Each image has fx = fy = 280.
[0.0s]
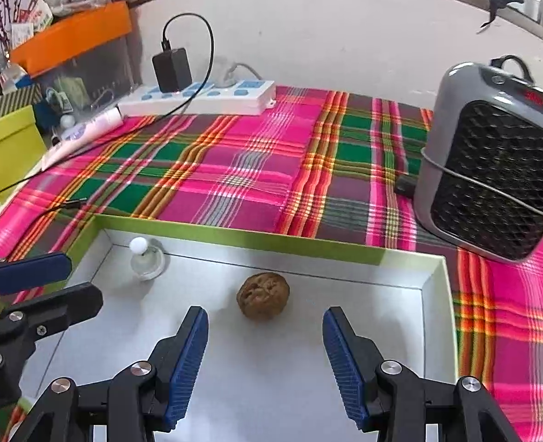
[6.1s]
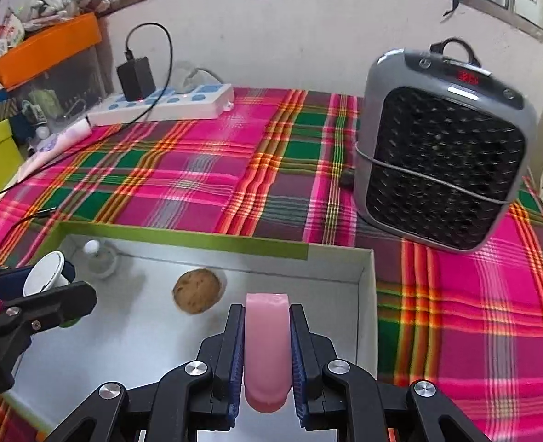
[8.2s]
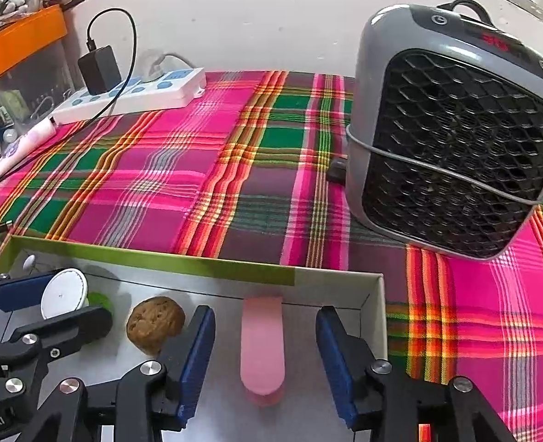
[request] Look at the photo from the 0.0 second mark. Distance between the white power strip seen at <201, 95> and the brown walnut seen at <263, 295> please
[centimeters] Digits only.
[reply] 31.1
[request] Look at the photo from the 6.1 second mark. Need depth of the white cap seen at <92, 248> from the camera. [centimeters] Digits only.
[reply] 17.0
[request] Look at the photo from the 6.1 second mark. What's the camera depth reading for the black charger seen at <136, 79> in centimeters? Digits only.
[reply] 35.4
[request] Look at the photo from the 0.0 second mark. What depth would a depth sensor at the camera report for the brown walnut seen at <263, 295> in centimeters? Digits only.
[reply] 14.6
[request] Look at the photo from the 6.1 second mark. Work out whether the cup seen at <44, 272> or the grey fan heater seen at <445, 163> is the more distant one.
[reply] grey fan heater
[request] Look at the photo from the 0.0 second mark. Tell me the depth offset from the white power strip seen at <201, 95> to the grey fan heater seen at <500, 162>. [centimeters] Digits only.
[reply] -22.8
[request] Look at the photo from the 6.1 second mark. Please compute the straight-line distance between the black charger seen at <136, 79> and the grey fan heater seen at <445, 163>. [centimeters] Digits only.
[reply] 41.2
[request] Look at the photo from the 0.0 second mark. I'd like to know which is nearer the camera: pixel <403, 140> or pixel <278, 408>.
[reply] pixel <278, 408>
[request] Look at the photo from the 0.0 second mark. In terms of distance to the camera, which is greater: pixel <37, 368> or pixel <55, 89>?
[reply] pixel <55, 89>
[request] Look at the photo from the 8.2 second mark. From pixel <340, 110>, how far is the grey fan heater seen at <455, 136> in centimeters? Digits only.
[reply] 19.8
